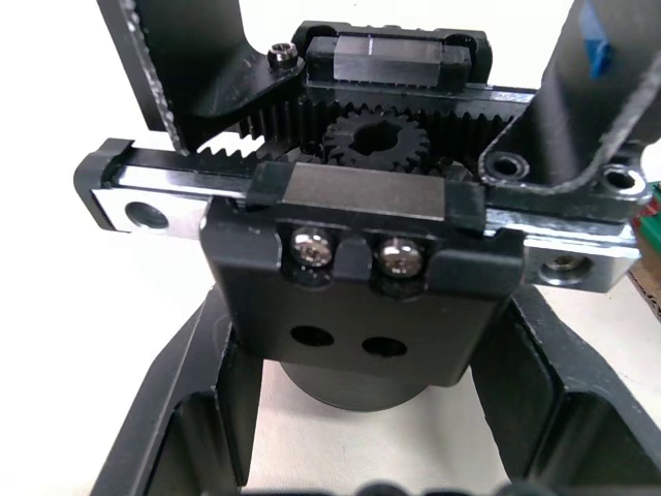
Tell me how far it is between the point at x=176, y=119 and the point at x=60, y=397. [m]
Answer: 0.078 meters
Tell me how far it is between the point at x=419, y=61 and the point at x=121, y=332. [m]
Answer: 0.097 meters
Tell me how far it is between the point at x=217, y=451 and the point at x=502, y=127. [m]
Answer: 0.070 meters
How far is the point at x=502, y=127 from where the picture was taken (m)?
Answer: 0.069 meters
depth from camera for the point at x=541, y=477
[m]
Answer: 0.064 meters
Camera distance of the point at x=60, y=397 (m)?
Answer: 0.098 meters
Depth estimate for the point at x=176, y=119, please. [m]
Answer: 0.063 meters
